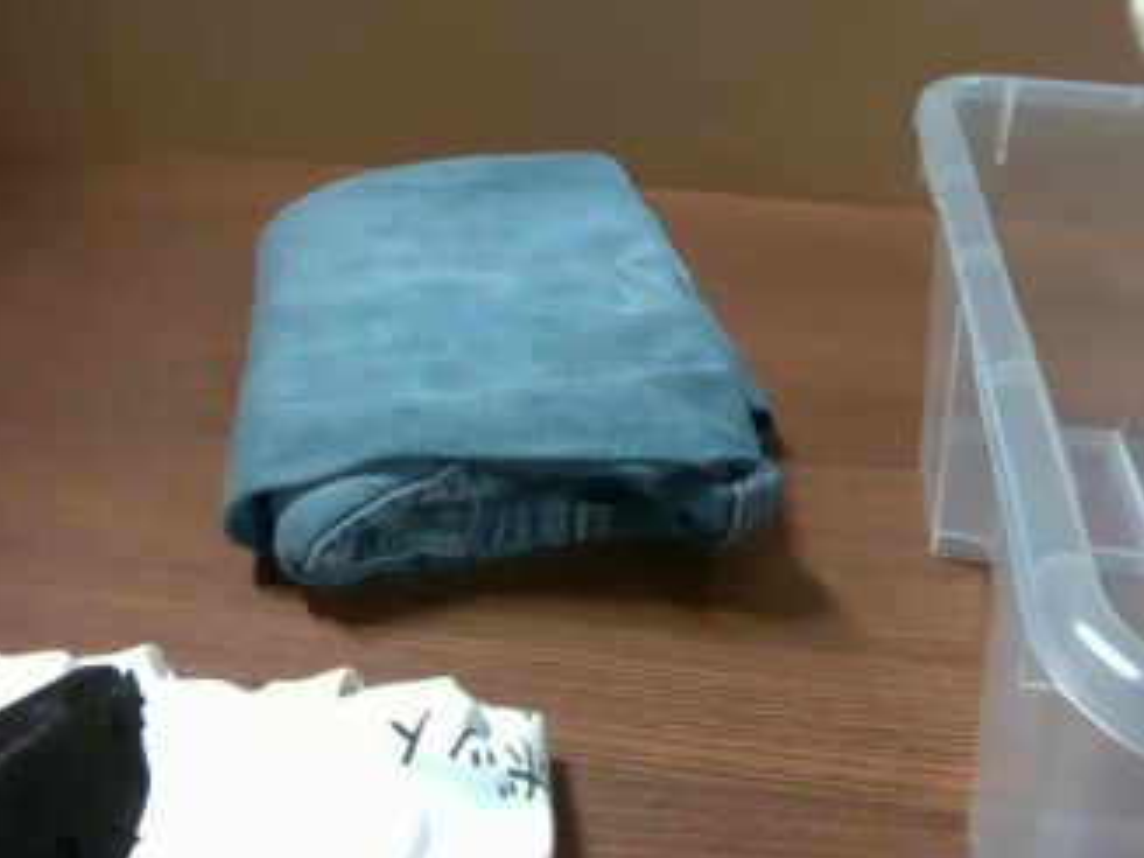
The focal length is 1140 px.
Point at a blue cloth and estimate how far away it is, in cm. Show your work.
Pixel: (502, 400)
Opposite edges: (242, 388), (722, 336)
Size in pixels = √((722 - 242)² + (388 - 336)²) = 483 px
True size ≈ 16.3 cm
Distance = focal length · true size / size in pixels = 1140 · 16.3 / 483 = 38.5 cm
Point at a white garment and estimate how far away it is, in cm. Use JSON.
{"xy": [344, 824], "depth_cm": 24.3}
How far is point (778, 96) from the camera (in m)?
0.592
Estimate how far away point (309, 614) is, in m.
0.336
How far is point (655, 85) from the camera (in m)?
0.595
